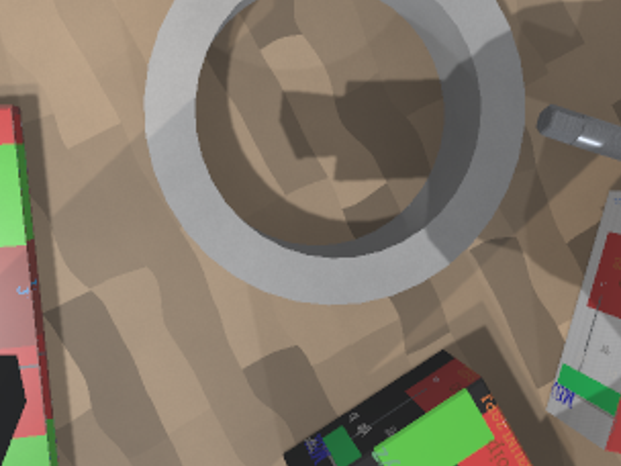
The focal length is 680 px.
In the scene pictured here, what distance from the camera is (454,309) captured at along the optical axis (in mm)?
217

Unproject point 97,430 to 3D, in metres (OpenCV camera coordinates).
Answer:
(-0.063, 0.058, 0.198)

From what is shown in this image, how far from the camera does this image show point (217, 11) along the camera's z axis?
167mm

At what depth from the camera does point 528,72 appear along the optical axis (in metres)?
0.213

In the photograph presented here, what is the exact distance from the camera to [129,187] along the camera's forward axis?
0.627 feet

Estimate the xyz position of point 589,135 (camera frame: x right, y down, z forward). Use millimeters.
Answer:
(81, -28, 205)

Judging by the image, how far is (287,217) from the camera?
0.663 ft

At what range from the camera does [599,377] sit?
20.7 cm

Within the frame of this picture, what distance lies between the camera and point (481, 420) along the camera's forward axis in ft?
0.631

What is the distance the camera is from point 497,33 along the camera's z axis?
184mm

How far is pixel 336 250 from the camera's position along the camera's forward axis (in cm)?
19.5

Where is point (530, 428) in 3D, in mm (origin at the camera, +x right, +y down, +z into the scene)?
(71, 63, 228)
